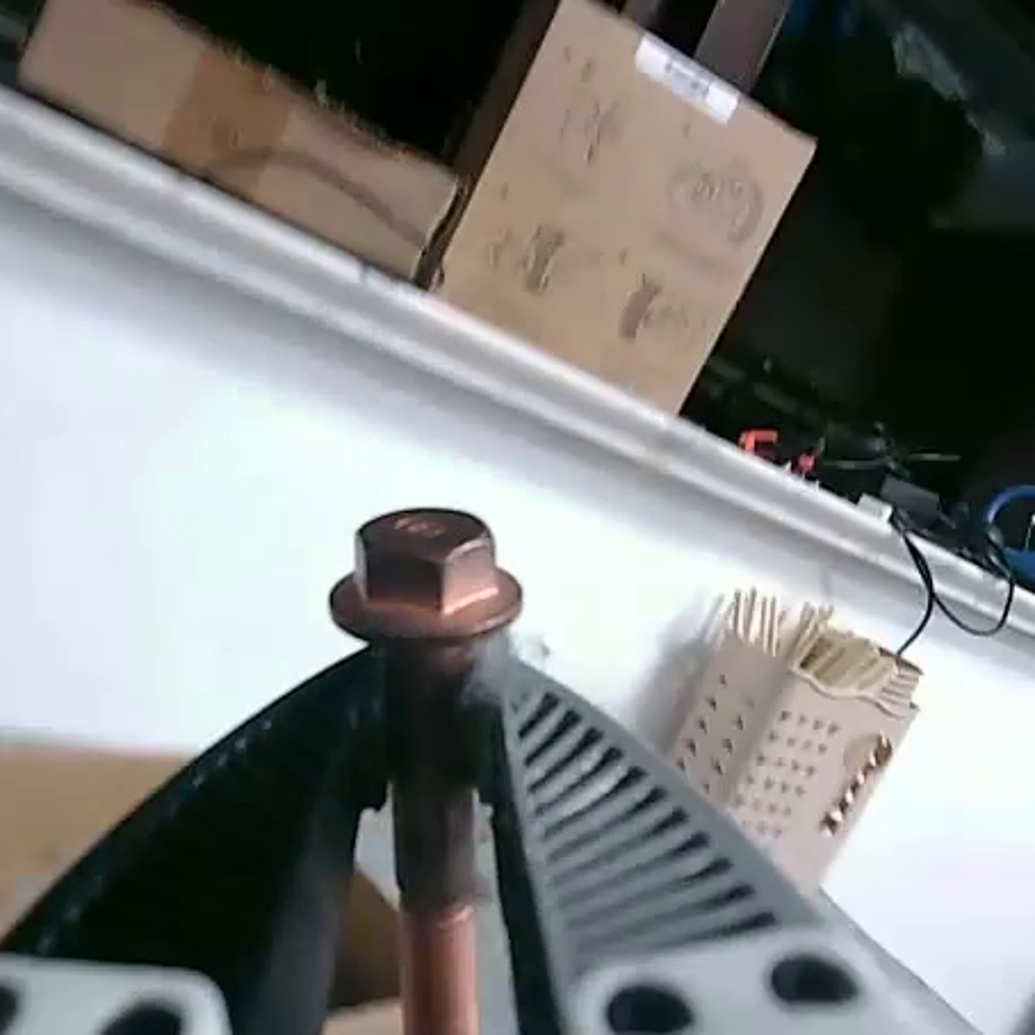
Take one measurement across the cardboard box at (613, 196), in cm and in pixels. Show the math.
Actual size ≈ 19.2 cm
Edge pixels: (475, 125), (753, 268)
Size in pixels = sqrt((753 - 475)^2 + (268 - 125)^2) = 313 px
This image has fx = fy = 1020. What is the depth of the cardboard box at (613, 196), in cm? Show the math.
Distance = focal length * actual size / size in pixels = 1020 * 19.2 / 313 = 62.6 cm
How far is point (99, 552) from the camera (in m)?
0.48
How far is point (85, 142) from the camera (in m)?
0.39
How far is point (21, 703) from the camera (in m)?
0.49
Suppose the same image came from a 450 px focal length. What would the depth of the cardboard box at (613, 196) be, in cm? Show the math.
Distance = focal length * actual size / size in pixels = 450 * 19.2 / 313 = 27.6 cm
